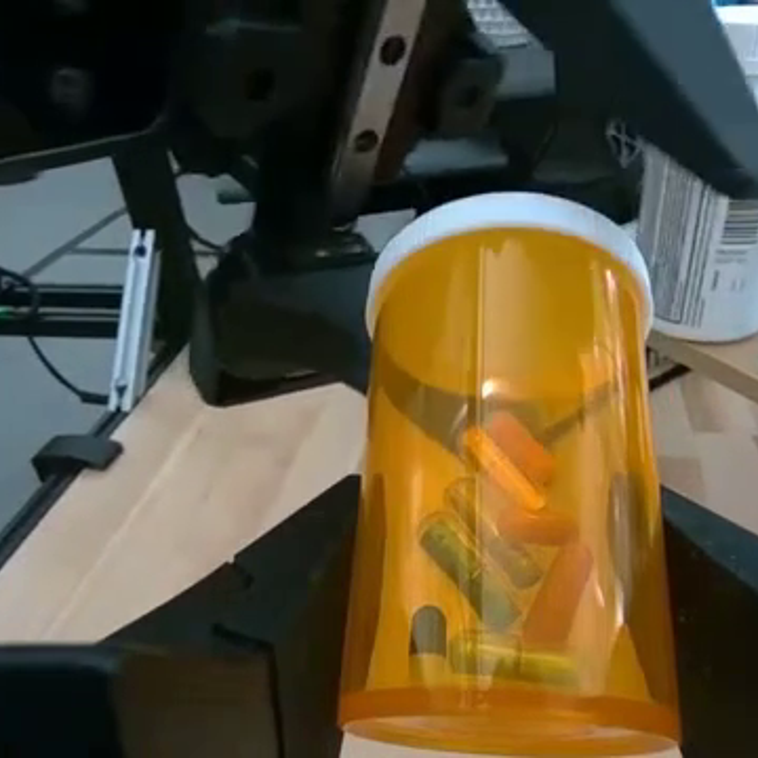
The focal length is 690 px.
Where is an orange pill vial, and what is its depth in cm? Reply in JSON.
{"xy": [510, 651], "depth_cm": 7.1}
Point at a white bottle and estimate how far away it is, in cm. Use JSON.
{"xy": [710, 238], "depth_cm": 27.5}
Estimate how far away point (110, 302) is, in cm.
66.3
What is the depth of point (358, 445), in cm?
49.1
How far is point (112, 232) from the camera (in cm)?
322.7
